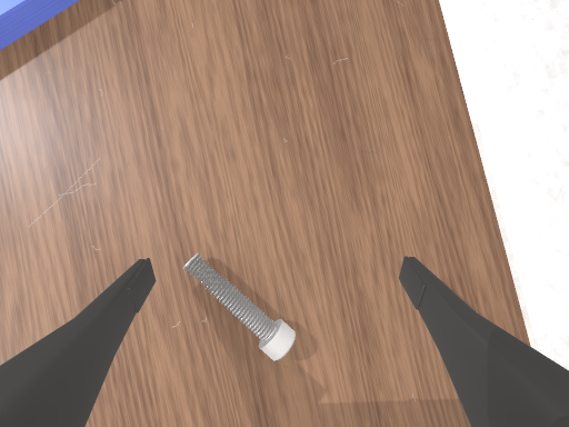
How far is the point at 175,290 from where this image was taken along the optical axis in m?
0.131

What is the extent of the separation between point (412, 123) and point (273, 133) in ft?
0.254

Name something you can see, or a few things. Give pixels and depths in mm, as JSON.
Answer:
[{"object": "bolt", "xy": [246, 310], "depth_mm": 122}]

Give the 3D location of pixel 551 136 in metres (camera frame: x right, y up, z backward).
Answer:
(1.012, 0.292, -1.065)

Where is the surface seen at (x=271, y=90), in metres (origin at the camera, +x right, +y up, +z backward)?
(-0.007, 0.063, -0.145)

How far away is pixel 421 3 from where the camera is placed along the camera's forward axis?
0.531ft

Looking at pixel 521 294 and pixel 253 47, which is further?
pixel 521 294

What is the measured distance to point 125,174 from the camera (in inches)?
5.19

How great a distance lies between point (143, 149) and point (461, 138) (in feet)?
0.555

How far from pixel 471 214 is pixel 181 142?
15.9 cm

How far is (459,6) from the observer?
3.456 ft

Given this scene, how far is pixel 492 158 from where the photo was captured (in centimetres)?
102.1

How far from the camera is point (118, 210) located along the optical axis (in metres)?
0.130

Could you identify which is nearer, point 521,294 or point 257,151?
point 257,151

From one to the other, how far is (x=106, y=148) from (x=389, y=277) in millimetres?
153

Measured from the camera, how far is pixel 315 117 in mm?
147

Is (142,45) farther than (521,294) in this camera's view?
No

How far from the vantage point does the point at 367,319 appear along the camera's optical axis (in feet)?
0.468
